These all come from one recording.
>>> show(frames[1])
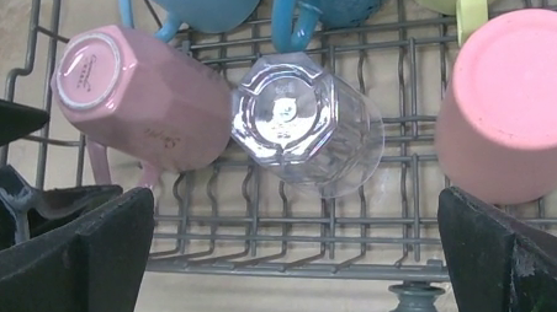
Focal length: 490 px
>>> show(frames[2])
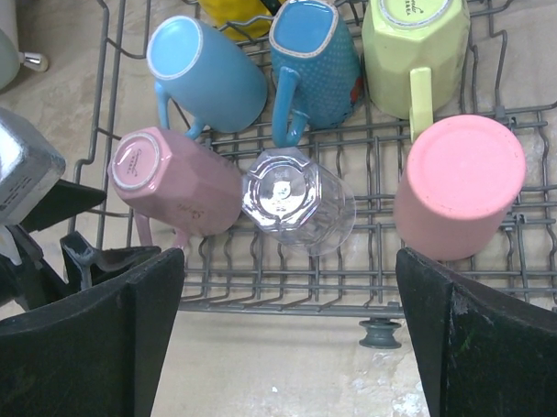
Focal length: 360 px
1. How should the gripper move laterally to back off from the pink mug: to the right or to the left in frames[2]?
right
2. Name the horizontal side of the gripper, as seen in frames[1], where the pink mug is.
left
